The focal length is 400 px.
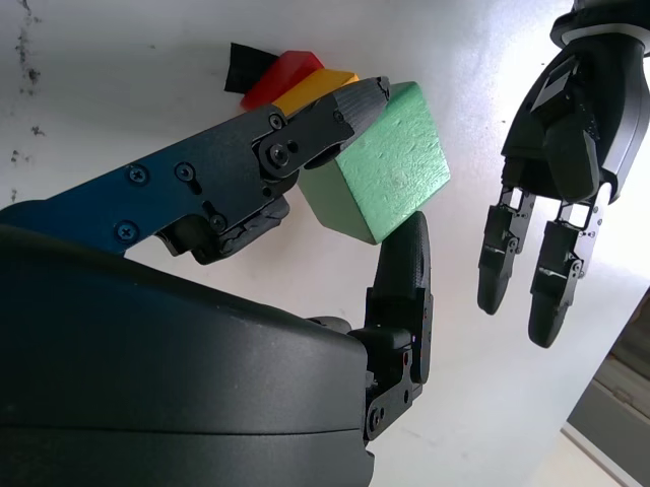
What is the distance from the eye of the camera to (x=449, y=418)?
54.3cm

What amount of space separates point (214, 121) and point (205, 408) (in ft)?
0.782

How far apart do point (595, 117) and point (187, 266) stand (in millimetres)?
285

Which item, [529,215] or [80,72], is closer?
[80,72]

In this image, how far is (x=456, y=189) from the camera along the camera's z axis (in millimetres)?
381

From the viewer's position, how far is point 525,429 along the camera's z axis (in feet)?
2.164

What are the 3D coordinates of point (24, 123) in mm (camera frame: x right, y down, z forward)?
(-175, -69, 224)

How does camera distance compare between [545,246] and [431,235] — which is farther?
[431,235]

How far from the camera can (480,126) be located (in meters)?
0.361

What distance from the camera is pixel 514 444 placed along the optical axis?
66.7 cm

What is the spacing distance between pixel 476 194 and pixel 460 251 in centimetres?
6.3

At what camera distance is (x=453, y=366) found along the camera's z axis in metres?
0.500

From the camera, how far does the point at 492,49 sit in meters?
0.333

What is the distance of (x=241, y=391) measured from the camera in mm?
65

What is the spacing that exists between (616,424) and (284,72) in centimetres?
160.1

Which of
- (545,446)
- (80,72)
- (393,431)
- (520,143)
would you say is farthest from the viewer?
(545,446)

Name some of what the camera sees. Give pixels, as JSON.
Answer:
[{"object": "green block", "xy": [391, 168]}]

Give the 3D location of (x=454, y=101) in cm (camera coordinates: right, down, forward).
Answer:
(10.3, -12.2, 33.9)
